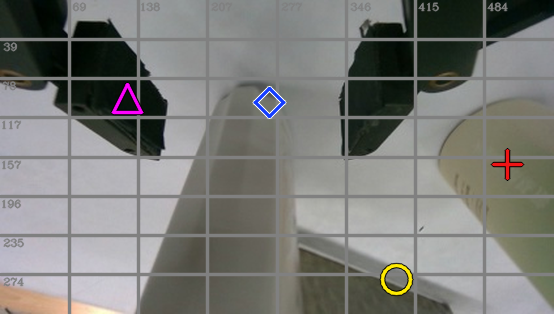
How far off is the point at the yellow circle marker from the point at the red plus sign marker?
18.8 cm
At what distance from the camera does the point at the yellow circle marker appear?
29.9 cm
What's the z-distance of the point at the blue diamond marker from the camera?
17.6 cm
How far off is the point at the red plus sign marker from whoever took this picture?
15.8 cm
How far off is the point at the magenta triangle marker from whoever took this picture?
7.9 cm
